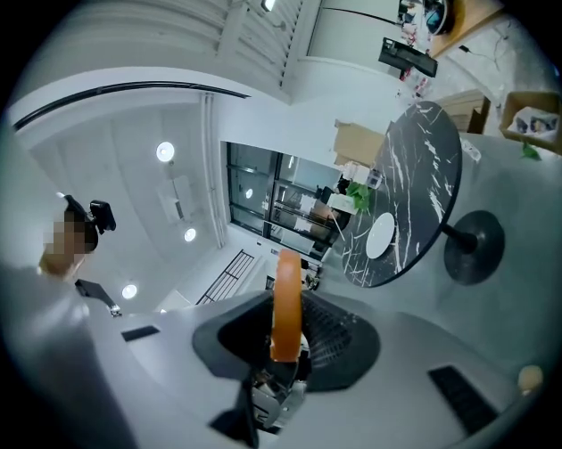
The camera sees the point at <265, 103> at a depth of 2.66 m.
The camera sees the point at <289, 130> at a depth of 2.88 m.
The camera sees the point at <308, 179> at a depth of 3.72 m.
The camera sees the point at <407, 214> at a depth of 0.27 m.
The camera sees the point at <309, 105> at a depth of 2.39 m.
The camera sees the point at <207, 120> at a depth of 3.15 m.
